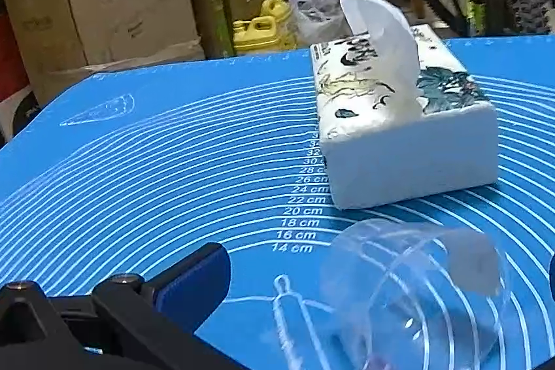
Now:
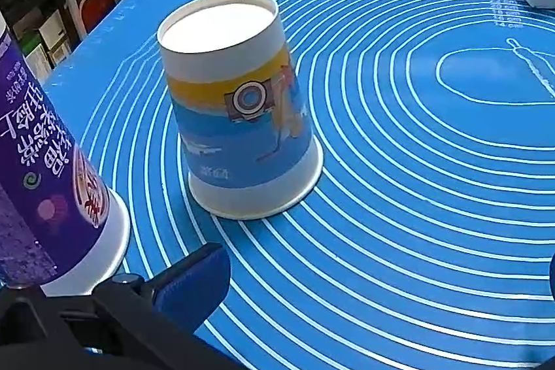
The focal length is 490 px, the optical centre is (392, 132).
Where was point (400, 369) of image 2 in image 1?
out of view
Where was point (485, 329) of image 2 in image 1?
out of view
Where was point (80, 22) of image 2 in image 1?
hidden
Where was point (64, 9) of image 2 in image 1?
hidden
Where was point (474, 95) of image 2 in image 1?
out of view
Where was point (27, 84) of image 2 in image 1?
out of view
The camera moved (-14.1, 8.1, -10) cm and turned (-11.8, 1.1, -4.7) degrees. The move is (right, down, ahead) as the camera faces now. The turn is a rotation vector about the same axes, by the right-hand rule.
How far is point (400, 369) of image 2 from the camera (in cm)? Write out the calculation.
Match in image 1: out of view, so can't triangulate
Depth by eye: about 16.1 cm
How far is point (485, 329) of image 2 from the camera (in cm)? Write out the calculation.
Match in image 1: out of view, so can't triangulate
Depth by eye: about 17.3 cm
